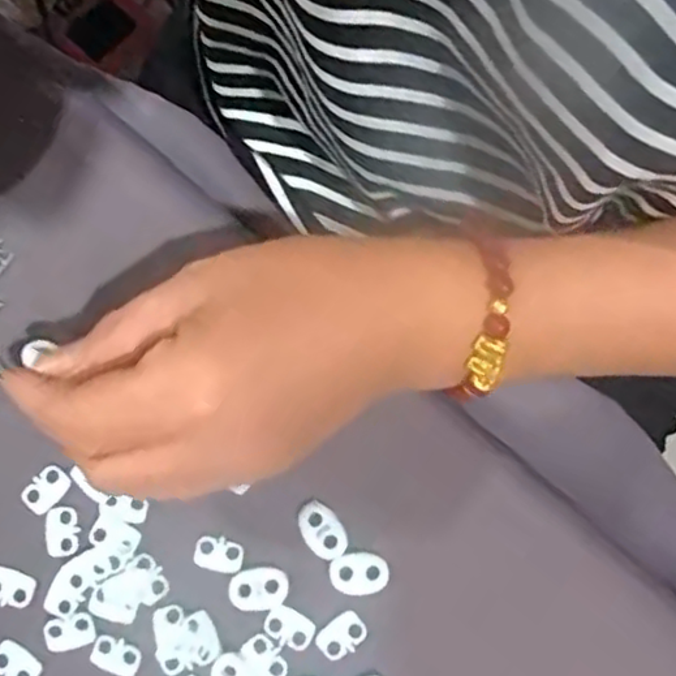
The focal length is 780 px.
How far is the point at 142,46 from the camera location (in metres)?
0.79

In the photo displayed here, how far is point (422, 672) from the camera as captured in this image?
29.6 cm

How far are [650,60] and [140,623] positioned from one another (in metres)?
0.26

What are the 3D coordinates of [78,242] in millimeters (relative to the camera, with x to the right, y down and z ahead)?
(-110, -40, 325)

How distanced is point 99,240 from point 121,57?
1.752 feet

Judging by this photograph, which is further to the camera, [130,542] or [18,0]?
[18,0]

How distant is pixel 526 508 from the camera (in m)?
0.32

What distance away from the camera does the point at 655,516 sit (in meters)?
0.40

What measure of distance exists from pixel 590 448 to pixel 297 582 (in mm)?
180

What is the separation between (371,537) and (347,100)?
0.17 m

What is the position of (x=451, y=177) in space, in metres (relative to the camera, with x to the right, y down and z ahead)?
(0.048, -0.069, 0.335)

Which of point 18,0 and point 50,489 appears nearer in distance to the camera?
point 50,489

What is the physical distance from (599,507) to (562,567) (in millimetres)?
91

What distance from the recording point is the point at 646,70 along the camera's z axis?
21.7 cm

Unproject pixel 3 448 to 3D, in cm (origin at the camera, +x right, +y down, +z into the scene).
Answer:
(-13.2, 4.4, 30.3)

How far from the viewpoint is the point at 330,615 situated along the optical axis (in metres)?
0.30

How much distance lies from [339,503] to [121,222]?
149 millimetres

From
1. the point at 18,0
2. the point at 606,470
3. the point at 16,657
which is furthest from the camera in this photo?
the point at 18,0

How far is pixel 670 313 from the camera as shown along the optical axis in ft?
0.97

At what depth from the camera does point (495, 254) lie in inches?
10.51

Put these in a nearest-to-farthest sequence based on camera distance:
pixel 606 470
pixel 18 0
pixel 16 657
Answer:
pixel 16 657
pixel 606 470
pixel 18 0

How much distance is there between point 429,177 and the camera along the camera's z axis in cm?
33.8
